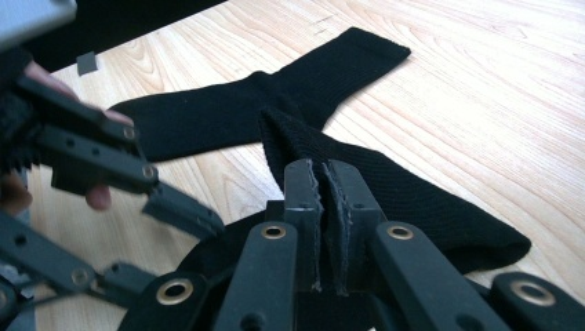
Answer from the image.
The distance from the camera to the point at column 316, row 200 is 8.5 centimeters.
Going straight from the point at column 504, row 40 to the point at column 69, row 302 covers 37.4 centimeters.
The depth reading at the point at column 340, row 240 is 8.2 centimeters.
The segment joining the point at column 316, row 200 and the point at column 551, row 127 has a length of 20.0 centimeters.
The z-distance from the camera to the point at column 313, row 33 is 31.6 centimeters.
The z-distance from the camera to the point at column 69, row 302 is 16.5 centimeters.
